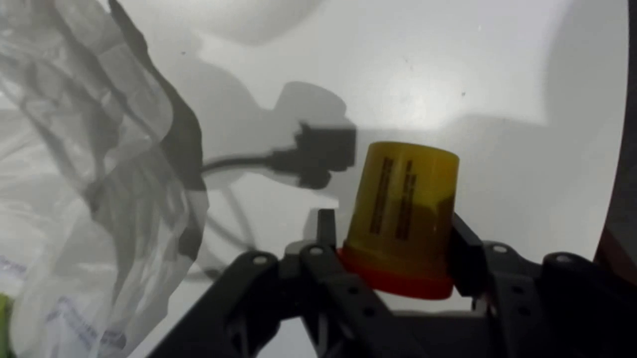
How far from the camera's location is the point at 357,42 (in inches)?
8.88

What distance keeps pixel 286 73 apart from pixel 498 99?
0.465 ft

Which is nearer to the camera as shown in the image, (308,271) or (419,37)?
(308,271)

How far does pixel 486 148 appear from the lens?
0.256 metres

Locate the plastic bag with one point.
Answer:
[86, 179]

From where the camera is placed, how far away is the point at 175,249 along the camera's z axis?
23.5 cm

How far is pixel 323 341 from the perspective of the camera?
0.341 feet

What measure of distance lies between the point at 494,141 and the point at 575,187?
0.249 ft

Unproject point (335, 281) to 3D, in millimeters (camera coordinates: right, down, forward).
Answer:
(4, 27, 99)

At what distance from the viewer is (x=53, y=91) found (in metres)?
0.165

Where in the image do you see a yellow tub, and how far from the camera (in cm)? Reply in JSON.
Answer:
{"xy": [403, 221], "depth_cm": 13.9}

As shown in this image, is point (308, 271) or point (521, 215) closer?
point (308, 271)

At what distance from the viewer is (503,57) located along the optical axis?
0.769 feet

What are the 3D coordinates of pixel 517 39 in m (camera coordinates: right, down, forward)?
(0.125, -0.090, 0.231)

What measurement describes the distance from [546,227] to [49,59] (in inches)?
13.02

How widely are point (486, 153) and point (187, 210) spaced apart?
20.8cm

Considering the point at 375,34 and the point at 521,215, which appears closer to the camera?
the point at 375,34

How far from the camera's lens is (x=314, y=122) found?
24.2cm

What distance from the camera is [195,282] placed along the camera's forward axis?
28.0 centimetres
